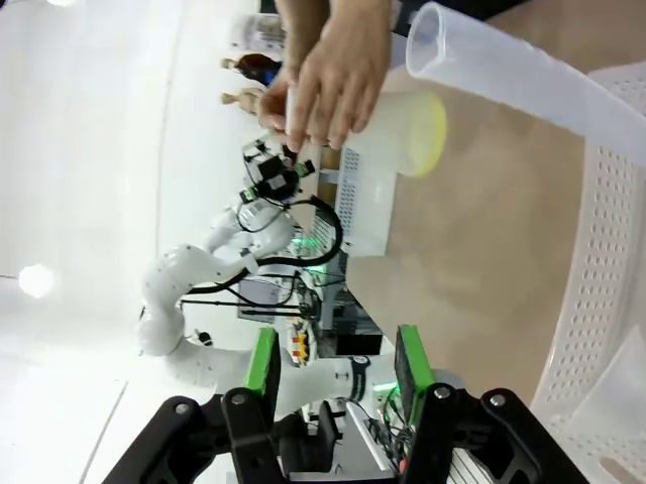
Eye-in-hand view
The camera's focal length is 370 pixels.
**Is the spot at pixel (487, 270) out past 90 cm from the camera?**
no

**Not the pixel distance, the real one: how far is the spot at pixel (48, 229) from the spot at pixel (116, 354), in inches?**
They're about 71.8 in apart.

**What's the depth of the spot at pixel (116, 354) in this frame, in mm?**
Looks like 3688 mm.

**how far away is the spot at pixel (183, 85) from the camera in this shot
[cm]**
380.0 cm, roughly.

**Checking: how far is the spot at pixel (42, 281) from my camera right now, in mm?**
Looks like 3396 mm.

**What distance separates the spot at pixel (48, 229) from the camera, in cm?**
370.4 cm, roughly.

